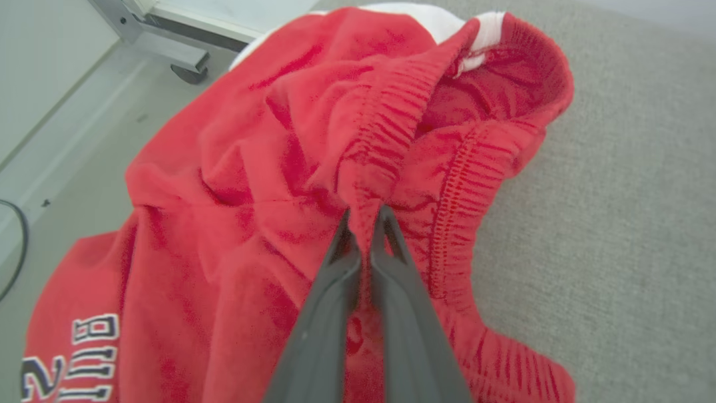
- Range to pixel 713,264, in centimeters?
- ~13.0 centimeters
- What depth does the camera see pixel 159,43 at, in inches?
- ~25.6 inches
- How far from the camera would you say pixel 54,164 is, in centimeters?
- ~65.8 centimeters
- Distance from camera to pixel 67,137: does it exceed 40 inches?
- no
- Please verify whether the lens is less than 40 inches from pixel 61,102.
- yes
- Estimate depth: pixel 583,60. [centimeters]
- ~19.1 centimeters
